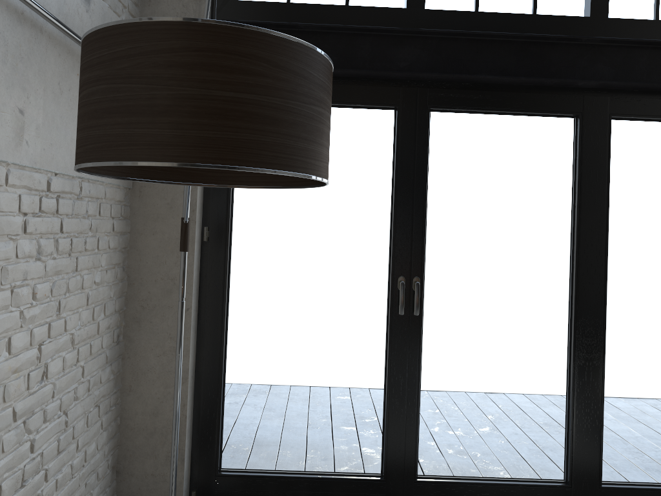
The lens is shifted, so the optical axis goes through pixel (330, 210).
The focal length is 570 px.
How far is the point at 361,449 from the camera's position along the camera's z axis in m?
4.05

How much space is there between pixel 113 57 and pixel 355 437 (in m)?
3.83

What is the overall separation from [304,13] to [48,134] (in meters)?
1.61

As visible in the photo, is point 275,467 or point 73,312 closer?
point 73,312

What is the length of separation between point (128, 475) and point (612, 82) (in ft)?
10.7

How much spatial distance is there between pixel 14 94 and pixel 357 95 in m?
1.77

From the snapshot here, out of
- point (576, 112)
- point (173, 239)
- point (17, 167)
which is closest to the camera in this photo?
point (17, 167)

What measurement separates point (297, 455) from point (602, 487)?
1889mm

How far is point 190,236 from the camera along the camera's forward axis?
2.96 m

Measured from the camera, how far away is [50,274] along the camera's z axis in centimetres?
209

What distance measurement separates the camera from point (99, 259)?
2559 millimetres

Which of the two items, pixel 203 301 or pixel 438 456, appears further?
pixel 438 456

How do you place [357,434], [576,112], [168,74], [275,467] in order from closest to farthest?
[168,74] → [576,112] → [275,467] → [357,434]

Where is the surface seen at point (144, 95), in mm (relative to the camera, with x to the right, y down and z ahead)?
(-339, -210, 1040)

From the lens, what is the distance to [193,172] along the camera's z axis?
157 cm

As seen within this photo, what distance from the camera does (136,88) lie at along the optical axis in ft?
3.43

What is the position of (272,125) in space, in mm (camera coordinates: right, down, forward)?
(-110, -162, 1088)

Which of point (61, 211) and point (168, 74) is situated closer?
point (168, 74)

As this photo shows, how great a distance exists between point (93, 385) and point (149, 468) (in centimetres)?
66

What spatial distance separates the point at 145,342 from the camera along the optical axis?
2940 millimetres

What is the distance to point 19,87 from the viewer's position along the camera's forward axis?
6.01ft

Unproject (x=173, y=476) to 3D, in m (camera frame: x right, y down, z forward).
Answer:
(-0.71, 1.20, 2.57)

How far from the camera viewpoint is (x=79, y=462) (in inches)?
95.5
